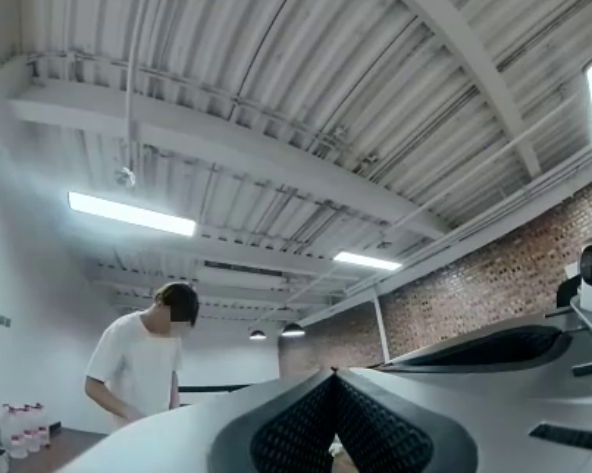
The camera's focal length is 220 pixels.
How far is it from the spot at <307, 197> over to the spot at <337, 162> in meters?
0.60 m.
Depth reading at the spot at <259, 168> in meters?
1.83 m.
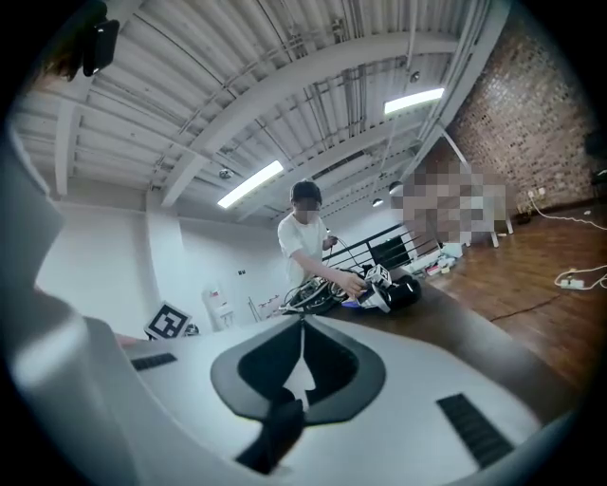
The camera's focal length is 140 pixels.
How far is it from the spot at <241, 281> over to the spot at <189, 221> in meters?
1.70 m.
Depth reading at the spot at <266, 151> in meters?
2.21 m.
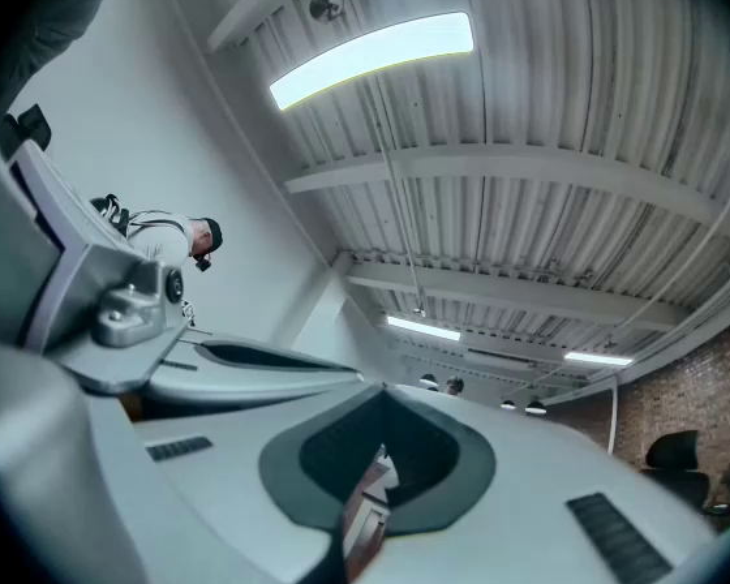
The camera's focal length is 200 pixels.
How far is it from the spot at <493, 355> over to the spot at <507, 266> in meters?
2.54 m.
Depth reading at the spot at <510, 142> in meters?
1.02 m.
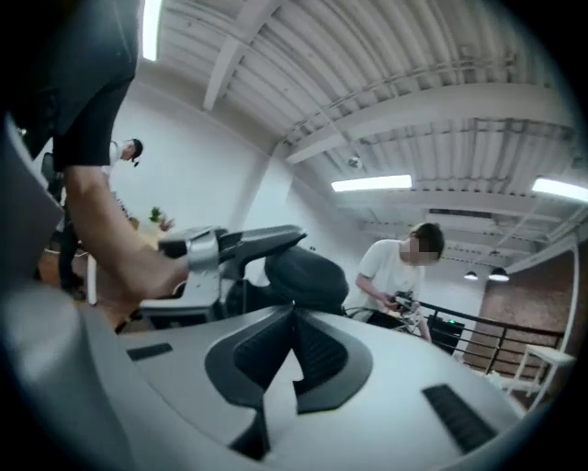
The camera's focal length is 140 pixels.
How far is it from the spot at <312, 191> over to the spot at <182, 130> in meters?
2.87 m.
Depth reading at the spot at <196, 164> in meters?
1.75 m.
